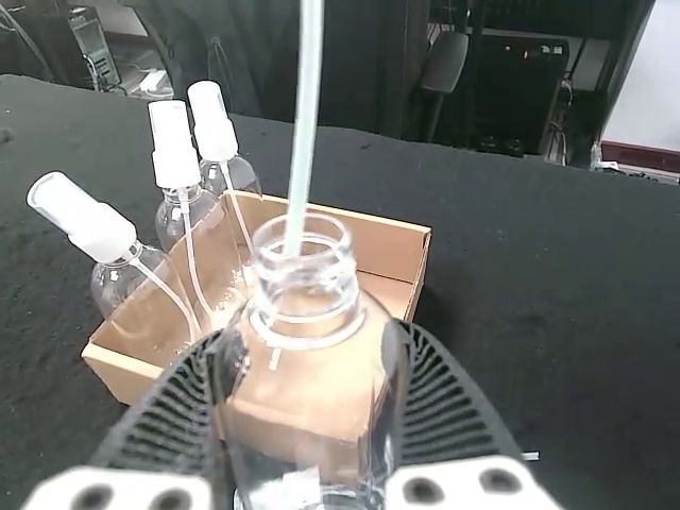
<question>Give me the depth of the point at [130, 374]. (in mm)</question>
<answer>Approximately 246mm.</answer>
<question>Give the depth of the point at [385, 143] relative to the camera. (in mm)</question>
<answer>About 457mm.</answer>
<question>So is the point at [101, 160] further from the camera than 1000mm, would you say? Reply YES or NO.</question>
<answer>NO.</answer>
